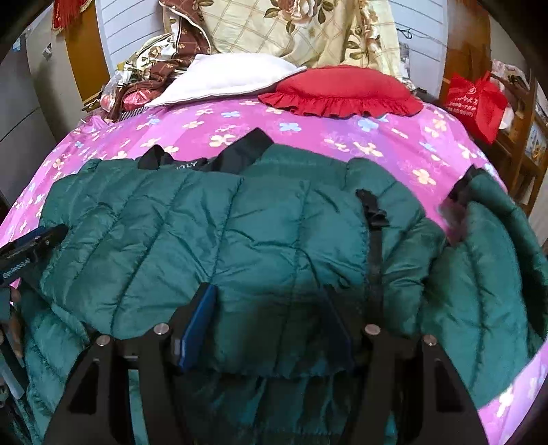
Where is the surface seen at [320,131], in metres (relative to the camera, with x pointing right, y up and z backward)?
(0.088, 0.161, -0.296)

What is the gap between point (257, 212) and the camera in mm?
134

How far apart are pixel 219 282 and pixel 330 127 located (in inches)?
12.20

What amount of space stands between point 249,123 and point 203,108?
0.183 metres

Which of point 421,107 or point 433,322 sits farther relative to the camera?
point 421,107

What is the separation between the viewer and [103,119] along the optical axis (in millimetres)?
579

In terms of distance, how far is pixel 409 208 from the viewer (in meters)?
0.137

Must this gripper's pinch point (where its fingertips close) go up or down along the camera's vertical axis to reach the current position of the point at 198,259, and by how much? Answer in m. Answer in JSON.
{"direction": "up", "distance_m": 0.021}

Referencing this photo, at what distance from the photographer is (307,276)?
0.358ft

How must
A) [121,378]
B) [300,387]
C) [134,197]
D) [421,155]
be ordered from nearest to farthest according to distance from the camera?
[121,378] → [300,387] → [134,197] → [421,155]

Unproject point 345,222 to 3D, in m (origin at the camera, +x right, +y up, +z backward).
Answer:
(0.048, 0.007, -0.118)

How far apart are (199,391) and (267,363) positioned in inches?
1.62

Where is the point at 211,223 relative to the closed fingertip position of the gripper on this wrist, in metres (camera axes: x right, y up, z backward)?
(-0.036, 0.044, -0.006)

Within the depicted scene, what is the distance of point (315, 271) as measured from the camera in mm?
109

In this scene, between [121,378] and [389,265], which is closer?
[121,378]

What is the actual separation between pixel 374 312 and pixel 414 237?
0.067m

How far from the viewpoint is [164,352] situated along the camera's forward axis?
0.062 m

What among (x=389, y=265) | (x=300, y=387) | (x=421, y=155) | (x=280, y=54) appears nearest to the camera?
(x=300, y=387)

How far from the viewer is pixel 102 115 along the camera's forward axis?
0.604m

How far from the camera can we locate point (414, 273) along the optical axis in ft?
0.318

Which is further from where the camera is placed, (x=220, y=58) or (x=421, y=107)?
(x=220, y=58)

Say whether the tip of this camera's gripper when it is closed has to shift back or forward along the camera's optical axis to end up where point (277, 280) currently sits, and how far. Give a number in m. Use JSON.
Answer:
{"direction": "back", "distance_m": 0.019}

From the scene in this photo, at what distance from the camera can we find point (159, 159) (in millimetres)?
228

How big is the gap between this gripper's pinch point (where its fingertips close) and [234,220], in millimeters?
50

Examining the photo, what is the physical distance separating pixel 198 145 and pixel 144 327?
0.279 meters

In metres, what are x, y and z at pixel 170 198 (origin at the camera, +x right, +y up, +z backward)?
(-0.072, 0.028, -0.148)

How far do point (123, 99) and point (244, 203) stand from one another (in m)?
0.854
